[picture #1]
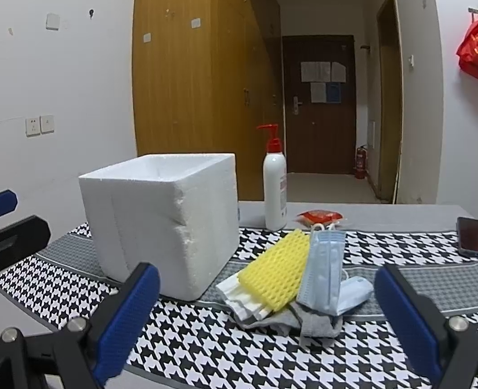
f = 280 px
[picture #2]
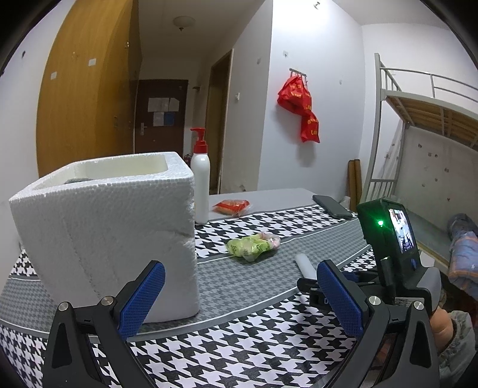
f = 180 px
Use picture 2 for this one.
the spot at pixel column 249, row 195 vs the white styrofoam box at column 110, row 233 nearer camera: the white styrofoam box at column 110, row 233
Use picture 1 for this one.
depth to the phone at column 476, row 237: 36.5 centimetres
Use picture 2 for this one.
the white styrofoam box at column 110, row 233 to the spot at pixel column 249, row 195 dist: 48.6 centimetres
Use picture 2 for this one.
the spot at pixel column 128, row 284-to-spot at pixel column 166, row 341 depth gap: 6.8 centimetres
